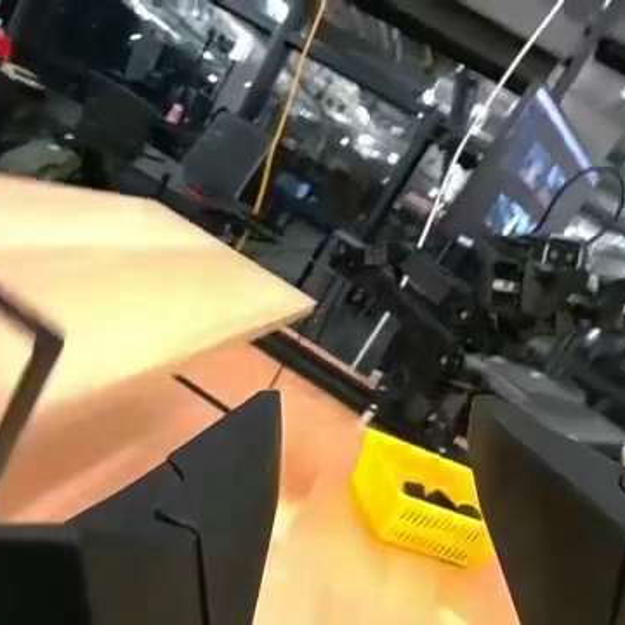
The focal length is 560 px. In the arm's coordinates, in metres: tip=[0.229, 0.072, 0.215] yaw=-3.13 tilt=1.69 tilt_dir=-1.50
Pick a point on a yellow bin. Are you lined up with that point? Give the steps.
Yellow bin: at (412, 523)
Where the gripper would land if it went straight down: below the image
Offset right in the image ≈ 0.183 m
Offset up in the image ≈ 0.359 m
Image right, in the arm's axes = (cos(yaw), sin(yaw)) = (cos(-3.13), sin(-3.13)) = (-1.000, -0.012)
Image up, in the arm's axes = (-sin(yaw), cos(yaw)) = (0.012, -1.000)
Move = offset right × image right + offset up × image up = 0.183 × (-1.000, -0.012) + 0.359 × (0.012, -1.000) = (-0.179, -0.361) m
Goal = tip + move = (0.229, 0.072) + (-0.179, -0.361) = (0.050, -0.289) m
Distance to move = √((-0.179)² + (-0.361)²) = 0.403 m
Lined up (within 0.02 m)? 0.403 ≥ 0.02, so no
